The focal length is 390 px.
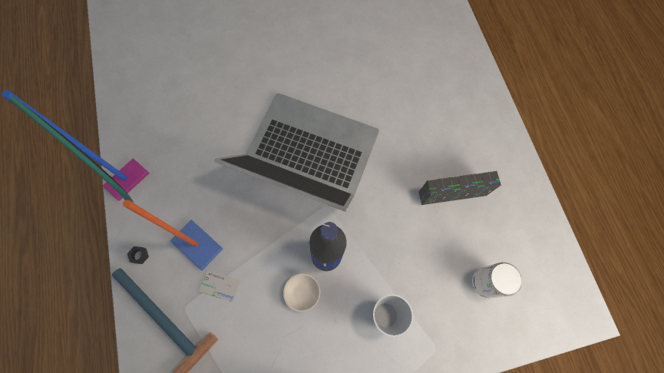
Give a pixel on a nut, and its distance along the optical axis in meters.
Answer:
(133, 253), 0.948 meters

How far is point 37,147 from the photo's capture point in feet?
6.30

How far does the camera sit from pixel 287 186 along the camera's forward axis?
0.84m

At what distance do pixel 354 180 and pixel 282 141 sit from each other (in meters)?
0.22

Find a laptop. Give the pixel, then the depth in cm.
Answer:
(308, 152), 104.7 cm

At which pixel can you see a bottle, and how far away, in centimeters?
[327, 246], 74.4 centimeters

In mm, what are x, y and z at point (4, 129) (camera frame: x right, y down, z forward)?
(-1622, -284, 1945)

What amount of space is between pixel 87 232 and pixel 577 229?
230.8 centimetres

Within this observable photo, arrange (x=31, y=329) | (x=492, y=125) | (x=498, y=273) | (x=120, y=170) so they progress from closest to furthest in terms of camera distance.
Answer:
(x=498, y=273) → (x=120, y=170) → (x=492, y=125) → (x=31, y=329)

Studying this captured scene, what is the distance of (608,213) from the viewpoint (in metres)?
1.90

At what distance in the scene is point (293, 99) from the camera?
1.10m

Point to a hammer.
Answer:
[167, 326]

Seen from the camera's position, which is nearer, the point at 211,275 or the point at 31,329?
the point at 211,275

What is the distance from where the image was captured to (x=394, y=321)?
92.2 cm

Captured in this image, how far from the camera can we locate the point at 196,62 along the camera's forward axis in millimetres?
1139

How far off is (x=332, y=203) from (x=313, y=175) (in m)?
0.21

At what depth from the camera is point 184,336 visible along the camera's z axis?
885 mm

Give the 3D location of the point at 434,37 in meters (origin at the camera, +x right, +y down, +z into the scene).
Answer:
(0.314, -0.454, 1.193)

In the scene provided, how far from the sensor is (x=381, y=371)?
35.07 inches

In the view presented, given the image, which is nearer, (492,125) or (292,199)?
(292,199)

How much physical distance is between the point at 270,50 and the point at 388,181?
526 millimetres
